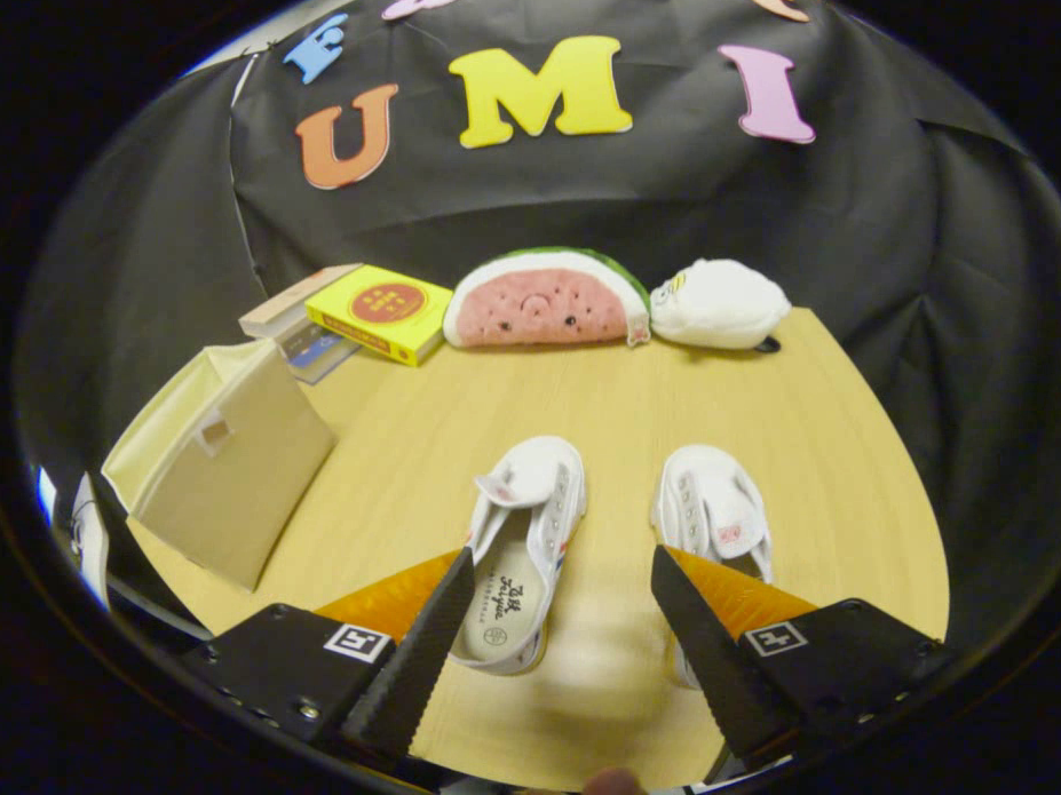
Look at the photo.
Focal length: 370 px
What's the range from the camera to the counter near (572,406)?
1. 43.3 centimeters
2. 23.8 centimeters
1.

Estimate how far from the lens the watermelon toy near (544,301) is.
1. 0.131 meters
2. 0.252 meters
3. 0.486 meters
3.

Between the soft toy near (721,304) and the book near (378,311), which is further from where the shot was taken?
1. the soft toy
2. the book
2.

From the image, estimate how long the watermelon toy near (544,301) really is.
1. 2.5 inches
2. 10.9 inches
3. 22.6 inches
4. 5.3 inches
2.

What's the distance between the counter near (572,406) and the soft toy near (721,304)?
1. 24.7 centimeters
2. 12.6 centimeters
1.

